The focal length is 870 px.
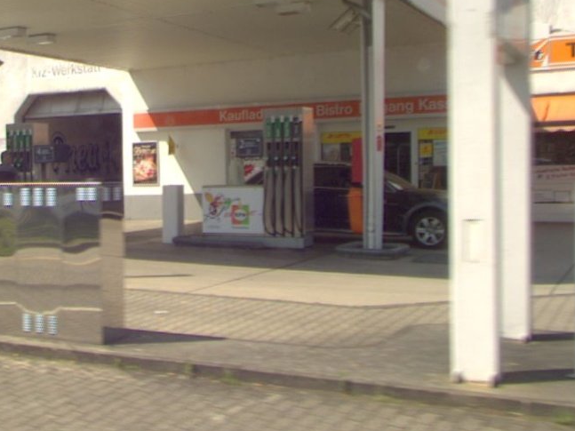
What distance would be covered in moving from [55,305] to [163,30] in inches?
376

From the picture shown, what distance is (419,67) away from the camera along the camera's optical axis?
2223 cm

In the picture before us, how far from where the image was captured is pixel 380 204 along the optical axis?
15.2 metres

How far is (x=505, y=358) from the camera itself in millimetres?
5762

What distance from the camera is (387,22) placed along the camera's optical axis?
60.6 ft

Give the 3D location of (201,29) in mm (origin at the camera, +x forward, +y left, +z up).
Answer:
(18191, 1816, 3720)

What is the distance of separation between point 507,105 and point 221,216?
951cm

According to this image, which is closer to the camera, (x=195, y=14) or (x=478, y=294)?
(x=478, y=294)

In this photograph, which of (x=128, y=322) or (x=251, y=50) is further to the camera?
(x=251, y=50)

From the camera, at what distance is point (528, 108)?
7138 millimetres

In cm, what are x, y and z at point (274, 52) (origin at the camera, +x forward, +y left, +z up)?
(2259, 40, 398)

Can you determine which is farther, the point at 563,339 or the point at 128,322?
the point at 128,322

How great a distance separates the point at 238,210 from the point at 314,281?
4.10 m

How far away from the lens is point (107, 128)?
1267 inches

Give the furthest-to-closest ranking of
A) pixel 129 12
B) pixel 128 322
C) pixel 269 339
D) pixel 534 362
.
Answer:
pixel 129 12 → pixel 128 322 → pixel 269 339 → pixel 534 362

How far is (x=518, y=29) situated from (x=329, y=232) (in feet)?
35.5

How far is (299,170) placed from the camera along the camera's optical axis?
1543 cm

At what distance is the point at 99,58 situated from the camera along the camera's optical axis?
72.2ft

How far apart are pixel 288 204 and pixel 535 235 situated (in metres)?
8.53

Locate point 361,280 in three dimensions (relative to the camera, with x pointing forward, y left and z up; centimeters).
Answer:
(1225, -92, -83)

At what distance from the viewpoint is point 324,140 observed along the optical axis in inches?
920

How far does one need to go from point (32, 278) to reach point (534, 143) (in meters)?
8.84

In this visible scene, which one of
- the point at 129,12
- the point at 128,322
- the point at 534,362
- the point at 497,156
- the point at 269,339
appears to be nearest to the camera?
the point at 497,156
